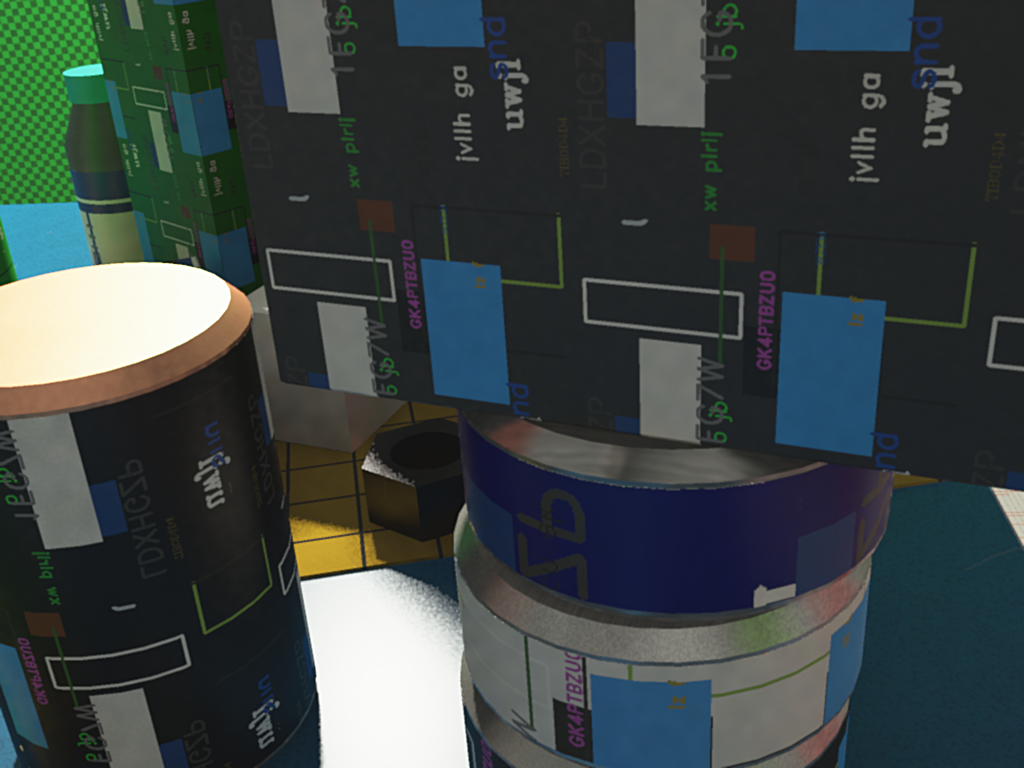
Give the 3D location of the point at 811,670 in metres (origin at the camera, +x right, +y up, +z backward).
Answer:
(0.055, -0.052, -0.203)

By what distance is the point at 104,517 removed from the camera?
0.218 meters

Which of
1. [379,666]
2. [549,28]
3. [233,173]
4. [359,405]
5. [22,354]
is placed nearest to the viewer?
[549,28]

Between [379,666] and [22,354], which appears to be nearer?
[22,354]

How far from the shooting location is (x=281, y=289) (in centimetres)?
20.2

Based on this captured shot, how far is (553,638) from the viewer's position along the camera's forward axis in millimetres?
200

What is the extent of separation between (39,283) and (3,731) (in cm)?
11.6

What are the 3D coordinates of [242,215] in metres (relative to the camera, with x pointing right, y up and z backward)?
(-0.119, 0.074, -0.492)

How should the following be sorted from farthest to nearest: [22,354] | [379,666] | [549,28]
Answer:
[379,666]
[22,354]
[549,28]

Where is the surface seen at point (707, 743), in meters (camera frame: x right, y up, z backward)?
(0.035, -0.065, -0.202)

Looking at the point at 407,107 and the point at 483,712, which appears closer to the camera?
the point at 407,107

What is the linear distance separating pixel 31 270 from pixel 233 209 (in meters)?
0.184

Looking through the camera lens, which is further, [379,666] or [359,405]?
[359,405]

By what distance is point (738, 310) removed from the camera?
16.8cm

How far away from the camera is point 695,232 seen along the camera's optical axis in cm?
16.6

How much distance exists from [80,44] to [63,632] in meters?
2.581

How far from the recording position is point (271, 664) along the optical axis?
258 millimetres

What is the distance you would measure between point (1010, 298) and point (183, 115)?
0.390 metres

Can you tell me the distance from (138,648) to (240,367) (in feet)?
0.205

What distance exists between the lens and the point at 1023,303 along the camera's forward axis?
0.151m

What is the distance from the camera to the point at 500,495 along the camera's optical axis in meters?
0.200

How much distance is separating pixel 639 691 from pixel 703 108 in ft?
0.333

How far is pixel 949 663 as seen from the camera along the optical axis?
0.284 m
